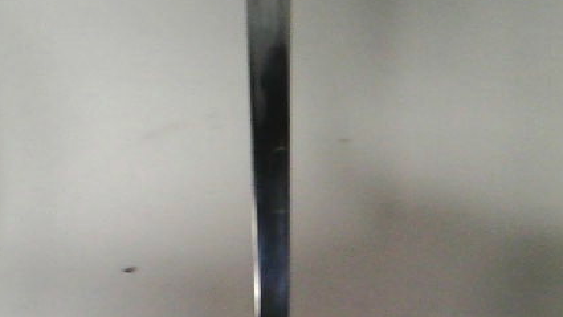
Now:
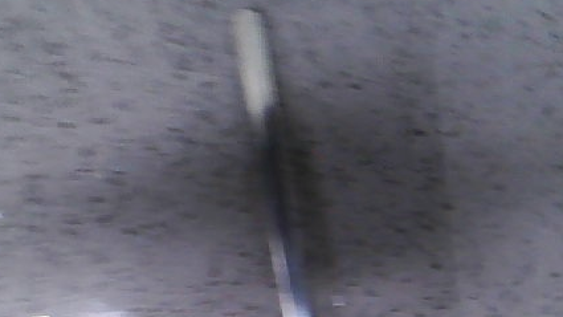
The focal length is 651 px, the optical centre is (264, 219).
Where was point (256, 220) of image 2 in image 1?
out of view
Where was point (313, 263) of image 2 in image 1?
out of view
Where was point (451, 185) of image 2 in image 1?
out of view
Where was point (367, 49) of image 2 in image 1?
out of view
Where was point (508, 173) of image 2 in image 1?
out of view
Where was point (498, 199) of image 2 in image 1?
out of view
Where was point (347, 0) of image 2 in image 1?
out of view
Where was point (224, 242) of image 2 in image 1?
out of view
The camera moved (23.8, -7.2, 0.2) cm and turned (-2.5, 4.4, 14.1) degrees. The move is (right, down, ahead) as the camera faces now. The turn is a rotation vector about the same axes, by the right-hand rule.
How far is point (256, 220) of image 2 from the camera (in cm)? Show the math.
In image 1: out of view, so can't triangulate
Depth ≈ 21.4 cm
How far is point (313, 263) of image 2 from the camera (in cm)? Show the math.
In image 1: out of view, so can't triangulate
Depth ≈ 21.8 cm
